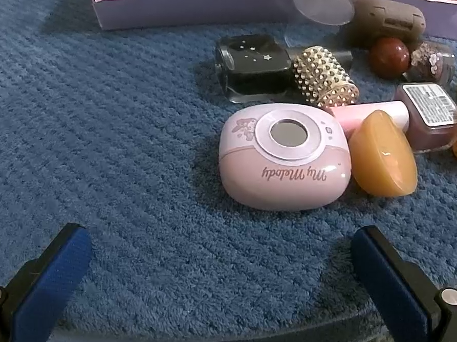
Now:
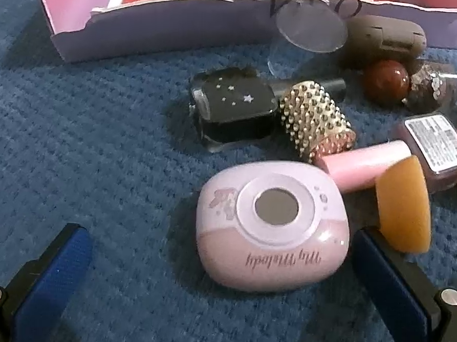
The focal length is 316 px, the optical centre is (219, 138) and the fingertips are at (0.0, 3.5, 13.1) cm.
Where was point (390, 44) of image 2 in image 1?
[392, 23]
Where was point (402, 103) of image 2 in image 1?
[403, 76]
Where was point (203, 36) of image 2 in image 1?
[228, 12]
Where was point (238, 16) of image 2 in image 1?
out of view
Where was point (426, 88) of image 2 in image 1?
[424, 63]
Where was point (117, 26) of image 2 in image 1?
out of view
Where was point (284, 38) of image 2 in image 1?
[299, 15]
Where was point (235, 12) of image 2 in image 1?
out of view
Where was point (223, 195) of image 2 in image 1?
[244, 123]
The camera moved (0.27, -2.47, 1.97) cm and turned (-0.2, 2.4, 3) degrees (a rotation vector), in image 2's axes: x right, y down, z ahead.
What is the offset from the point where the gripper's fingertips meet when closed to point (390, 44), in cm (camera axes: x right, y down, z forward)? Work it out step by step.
In image 1: (392, 23)
Lens distortion: too large to triangulate
Estimated depth ≈ 14.0 cm
Right of the camera ≈ 8.8 cm
Down from the camera ≈ -4.8 cm
From the fingertips = (right, down, depth) − fingertips = (8.8, -4.8, 14.0) − (0.0, 3.5, 13.1) = (8.8, -8.3, 0.9) cm
Between the fingers? no
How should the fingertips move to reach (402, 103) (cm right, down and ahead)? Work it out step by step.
In image 1: (403, 76)
Lens distortion: too large to triangulate
Estimated depth ≈ 15.8 cm
Right of the camera ≈ 10.5 cm
Down from the camera ≈ -2.0 cm
From the fingertips = (right, down, depth) − fingertips = (10.5, -2.0, 15.8) − (0.0, 3.5, 13.1) = (10.5, -5.5, 2.7) cm
Between the fingers? no
